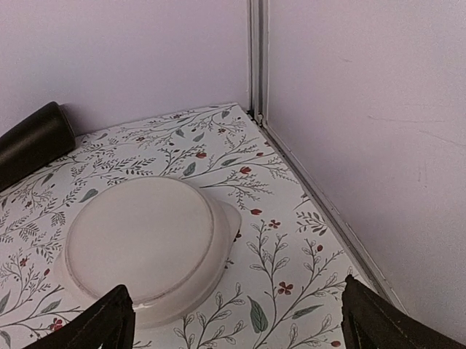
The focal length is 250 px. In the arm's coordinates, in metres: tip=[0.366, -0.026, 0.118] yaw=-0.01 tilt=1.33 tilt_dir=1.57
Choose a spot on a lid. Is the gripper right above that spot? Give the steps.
Lid: at (141, 236)
Spot straight below the gripper: (242, 348)
Gap right in the picture: about -0.092 m
Gap up in the picture: about 0.094 m
Picture right, in the arm's axes = (cos(yaw), sin(yaw)) = (cos(-0.01), sin(-0.01)) = (1.000, -0.010)
Picture up, in the arm's axes = (-sin(yaw), cos(yaw)) = (0.010, 1.000)
Move = gap right * picture right + gap up * picture up = -0.092 * (1.000, -0.010) + 0.094 * (0.010, 1.000) = (-0.091, 0.095) m
Goal = tip + move = (0.366, -0.026) + (-0.091, 0.095) = (0.275, 0.069) m
Length of the move = sqrt((-0.091)^2 + 0.095^2) = 0.132 m
Lined up (within 0.02 m)? 0.132 >= 0.02, so no
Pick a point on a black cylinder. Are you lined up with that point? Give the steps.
Black cylinder: at (42, 137)
Spot straight below the gripper: (242, 348)
Gap right in the picture: about -0.321 m
Gap up in the picture: about 0.253 m
Picture right, in the arm's axes = (cos(yaw), sin(yaw)) = (cos(-0.01), sin(-0.01)) = (1.000, -0.010)
Picture up, in the arm's axes = (-sin(yaw), cos(yaw)) = (0.010, 1.000)
Move = gap right * picture right + gap up * picture up = -0.321 * (1.000, -0.010) + 0.253 * (0.010, 1.000) = (-0.318, 0.256) m
Goal = tip + move = (0.366, -0.026) + (-0.318, 0.256) = (0.048, 0.230) m
Length of the move = sqrt((-0.318)^2 + 0.256^2) = 0.408 m
Lined up (within 0.02 m)? 0.408 >= 0.02, so no
